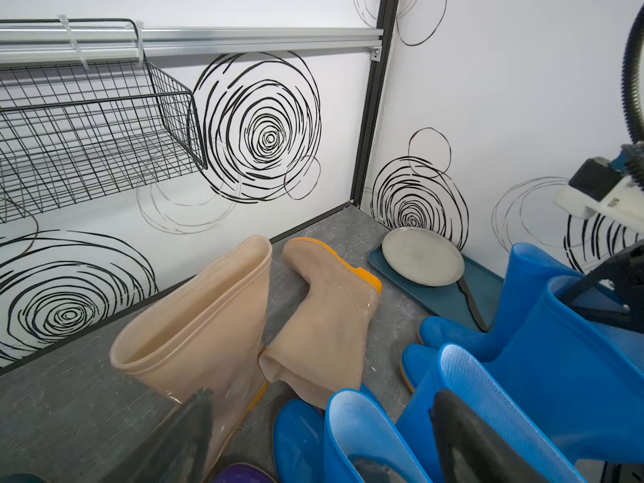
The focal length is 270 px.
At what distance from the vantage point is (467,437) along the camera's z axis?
0.07 metres

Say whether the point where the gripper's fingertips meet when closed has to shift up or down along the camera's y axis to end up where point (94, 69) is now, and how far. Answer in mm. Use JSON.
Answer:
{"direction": "up", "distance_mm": 260}

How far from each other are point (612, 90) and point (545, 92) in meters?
0.09

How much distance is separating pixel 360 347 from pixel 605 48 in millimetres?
572

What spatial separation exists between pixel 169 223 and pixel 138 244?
6.7cm

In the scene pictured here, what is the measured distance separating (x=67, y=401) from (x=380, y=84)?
34.28 inches

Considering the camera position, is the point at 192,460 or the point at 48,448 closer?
the point at 192,460

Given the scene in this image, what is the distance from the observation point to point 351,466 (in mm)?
162

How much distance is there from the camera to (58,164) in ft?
1.31

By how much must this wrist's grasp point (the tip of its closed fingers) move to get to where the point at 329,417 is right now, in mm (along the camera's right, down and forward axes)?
(4, 60, 87)

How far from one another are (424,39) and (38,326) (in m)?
0.93

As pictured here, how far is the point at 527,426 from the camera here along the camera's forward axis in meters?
0.18

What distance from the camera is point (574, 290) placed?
26.8cm

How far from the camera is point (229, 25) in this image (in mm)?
442

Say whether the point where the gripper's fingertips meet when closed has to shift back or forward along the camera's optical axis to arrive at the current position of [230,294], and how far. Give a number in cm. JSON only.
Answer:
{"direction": "forward", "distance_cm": 17.2}

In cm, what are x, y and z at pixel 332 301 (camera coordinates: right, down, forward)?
(2.0, 10.5, 50.5)

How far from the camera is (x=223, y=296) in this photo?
0.26 meters

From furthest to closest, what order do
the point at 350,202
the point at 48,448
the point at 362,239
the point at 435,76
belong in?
the point at 350,202 > the point at 362,239 > the point at 435,76 > the point at 48,448

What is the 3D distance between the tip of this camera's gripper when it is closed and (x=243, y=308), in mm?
220

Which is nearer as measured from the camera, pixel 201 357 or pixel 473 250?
pixel 201 357

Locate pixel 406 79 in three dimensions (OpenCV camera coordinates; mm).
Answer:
(207, -371, 663)

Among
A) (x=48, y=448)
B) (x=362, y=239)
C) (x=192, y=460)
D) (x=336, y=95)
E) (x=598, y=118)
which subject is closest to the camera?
(x=192, y=460)

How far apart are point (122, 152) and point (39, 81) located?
12.1 centimetres

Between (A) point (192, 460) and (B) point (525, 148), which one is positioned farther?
(B) point (525, 148)

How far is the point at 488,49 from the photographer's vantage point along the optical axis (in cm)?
51.7

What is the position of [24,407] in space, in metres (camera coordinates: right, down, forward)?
(-0.452, 0.235, 0.410)

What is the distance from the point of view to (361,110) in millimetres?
753
